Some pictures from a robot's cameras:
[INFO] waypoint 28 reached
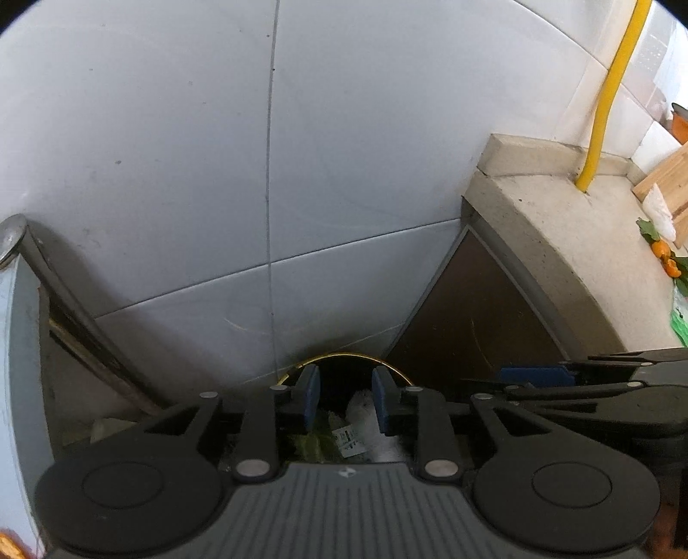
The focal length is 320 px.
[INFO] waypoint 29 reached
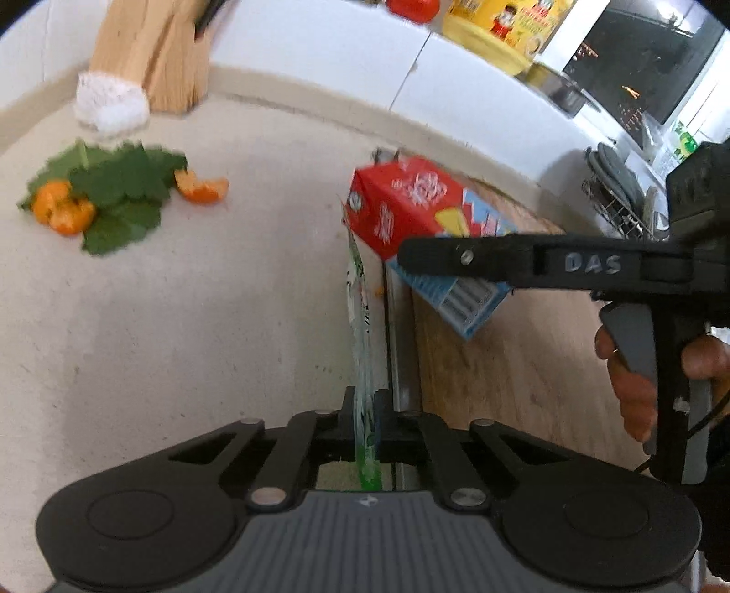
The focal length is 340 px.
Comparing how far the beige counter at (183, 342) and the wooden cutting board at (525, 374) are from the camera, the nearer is the beige counter.
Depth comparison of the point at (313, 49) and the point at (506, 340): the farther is the point at (313, 49).
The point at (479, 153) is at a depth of 0.44 m.
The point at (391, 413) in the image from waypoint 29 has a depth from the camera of 0.11 m.
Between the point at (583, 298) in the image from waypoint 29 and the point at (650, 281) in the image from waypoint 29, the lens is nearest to the point at (650, 281) in the image from waypoint 29.
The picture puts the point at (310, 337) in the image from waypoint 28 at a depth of 0.43 m.
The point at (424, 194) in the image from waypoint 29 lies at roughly 0.18 m from the camera.
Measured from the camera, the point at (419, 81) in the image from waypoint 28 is 0.18 m away.
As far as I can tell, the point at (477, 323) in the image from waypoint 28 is 0.39 m from the camera.
